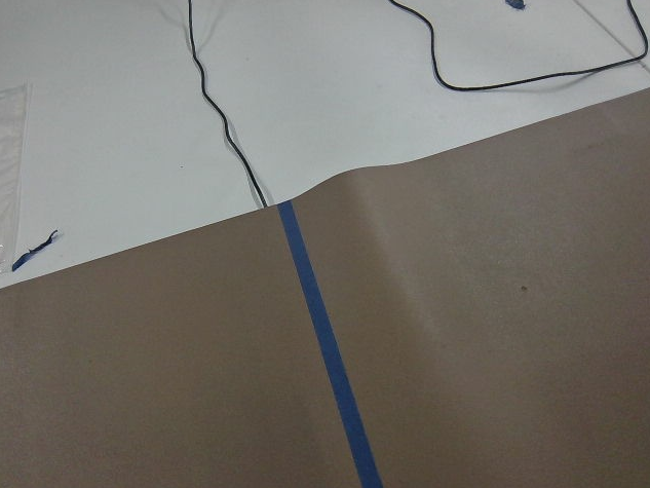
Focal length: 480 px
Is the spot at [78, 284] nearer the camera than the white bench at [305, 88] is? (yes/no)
Yes
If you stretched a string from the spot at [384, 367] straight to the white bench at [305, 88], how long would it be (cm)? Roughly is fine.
The distance is about 39 cm.
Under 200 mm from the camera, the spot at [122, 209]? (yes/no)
No
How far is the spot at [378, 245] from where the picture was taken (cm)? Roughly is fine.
Maybe 31 cm.
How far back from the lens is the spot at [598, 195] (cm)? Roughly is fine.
The spot at [598, 195] sits about 31 cm away.
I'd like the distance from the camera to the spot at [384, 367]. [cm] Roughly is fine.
I'd estimate 27 cm.
